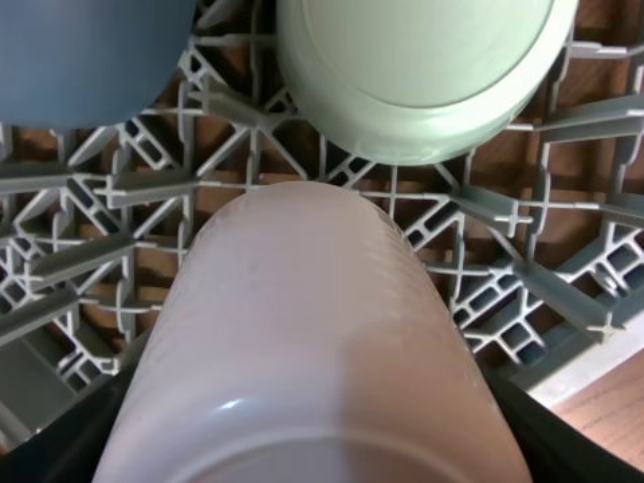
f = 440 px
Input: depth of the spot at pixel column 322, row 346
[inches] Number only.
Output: 2.6
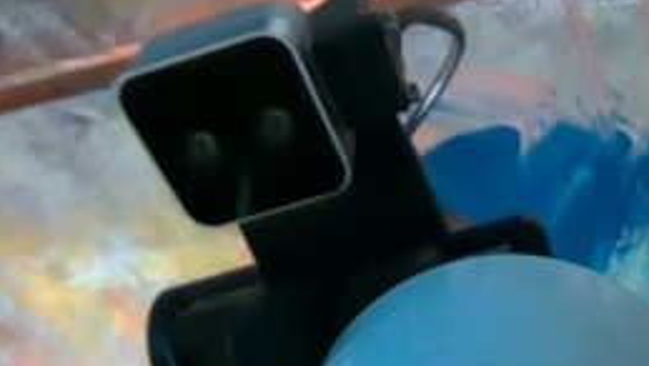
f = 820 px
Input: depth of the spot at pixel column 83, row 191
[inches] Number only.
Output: 42.4
